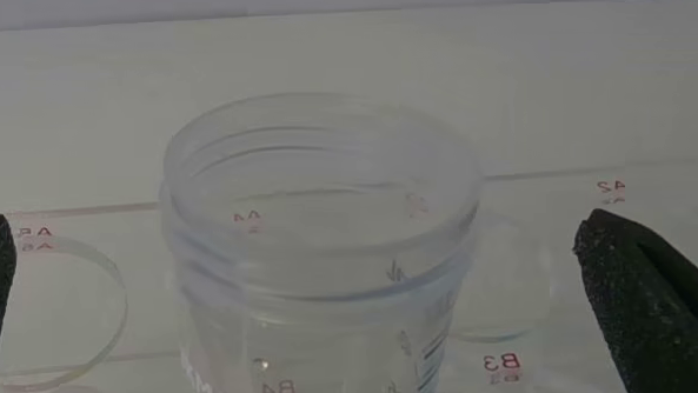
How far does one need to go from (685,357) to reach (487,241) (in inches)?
5.20

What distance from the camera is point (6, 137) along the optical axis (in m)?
0.233

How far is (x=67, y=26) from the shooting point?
27.6 centimetres

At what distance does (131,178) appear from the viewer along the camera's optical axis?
229 mm

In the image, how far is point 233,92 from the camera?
10.33 inches

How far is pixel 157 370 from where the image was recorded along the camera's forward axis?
0.184 meters

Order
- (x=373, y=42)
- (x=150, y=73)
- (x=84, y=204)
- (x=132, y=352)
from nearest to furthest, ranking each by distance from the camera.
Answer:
1. (x=132, y=352)
2. (x=84, y=204)
3. (x=150, y=73)
4. (x=373, y=42)

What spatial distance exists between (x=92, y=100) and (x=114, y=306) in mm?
86

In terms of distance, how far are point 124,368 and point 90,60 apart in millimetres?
128

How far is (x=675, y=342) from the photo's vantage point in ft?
0.336

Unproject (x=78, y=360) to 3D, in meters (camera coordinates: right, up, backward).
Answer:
(-0.069, -0.041, -0.182)

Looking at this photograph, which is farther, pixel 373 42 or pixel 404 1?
pixel 404 1

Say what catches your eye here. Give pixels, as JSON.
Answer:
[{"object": "yellow test tube", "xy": [319, 347]}]

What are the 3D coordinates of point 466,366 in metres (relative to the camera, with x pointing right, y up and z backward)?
(0.030, -0.044, -0.198)

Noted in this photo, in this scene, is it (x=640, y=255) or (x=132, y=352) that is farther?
(x=132, y=352)

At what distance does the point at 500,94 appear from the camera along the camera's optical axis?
281 millimetres

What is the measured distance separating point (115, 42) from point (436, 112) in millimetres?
117

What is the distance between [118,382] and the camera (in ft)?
0.589
